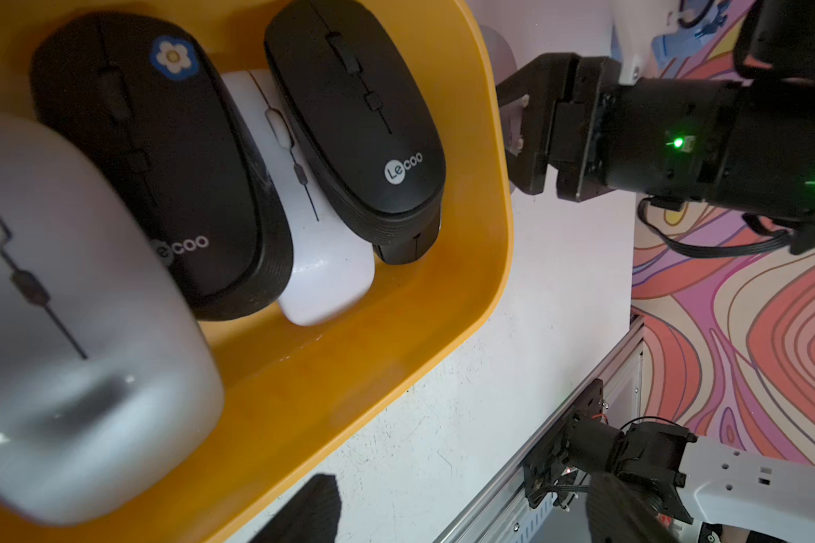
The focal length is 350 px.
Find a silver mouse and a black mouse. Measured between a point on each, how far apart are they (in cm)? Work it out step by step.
Silver mouse: at (93, 388), depth ≈ 9.3 cm
Black mouse: at (128, 88), depth ≈ 10.8 cm
Offset in the image plane ≈ 8.4 cm
Depth offset = 10.8 - 9.3 = 1.5 cm
Straight-line distance = √(offset in the image plane² + depth offset²) = √(8.4² + 1.5²) = 8.5 cm
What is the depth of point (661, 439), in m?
0.38
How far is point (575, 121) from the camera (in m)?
0.19
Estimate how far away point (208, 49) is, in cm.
13.2
